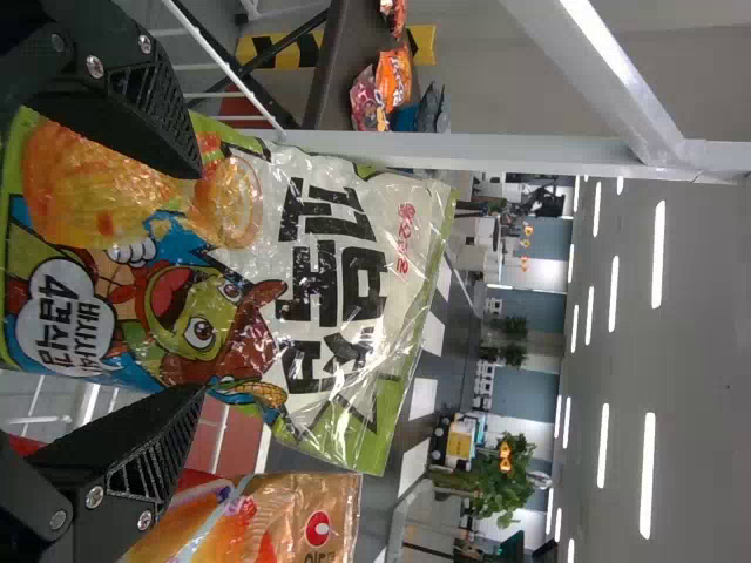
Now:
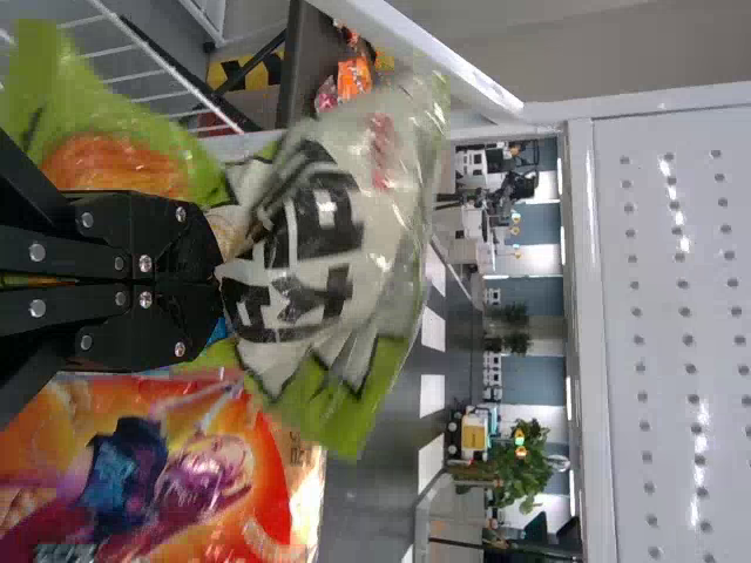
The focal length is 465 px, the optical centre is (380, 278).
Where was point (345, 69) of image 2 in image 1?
[386, 60]
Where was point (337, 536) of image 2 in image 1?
hidden
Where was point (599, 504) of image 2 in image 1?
out of view
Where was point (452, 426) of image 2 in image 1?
[439, 431]
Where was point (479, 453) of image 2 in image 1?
[462, 462]
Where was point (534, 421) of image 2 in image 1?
[521, 436]
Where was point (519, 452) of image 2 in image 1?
[503, 465]
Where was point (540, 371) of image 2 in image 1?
[532, 385]
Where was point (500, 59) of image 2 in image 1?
[546, 68]
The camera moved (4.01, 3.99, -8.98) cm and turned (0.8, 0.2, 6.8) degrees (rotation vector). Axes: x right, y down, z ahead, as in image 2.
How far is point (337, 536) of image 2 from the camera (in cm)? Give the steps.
Match in image 1: hidden, so can't triangulate
Depth by eye: about 342.0 cm
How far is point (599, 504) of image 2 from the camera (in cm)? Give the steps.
Match in image 1: out of view, so can't triangulate
Depth by eye: about 25.0 cm
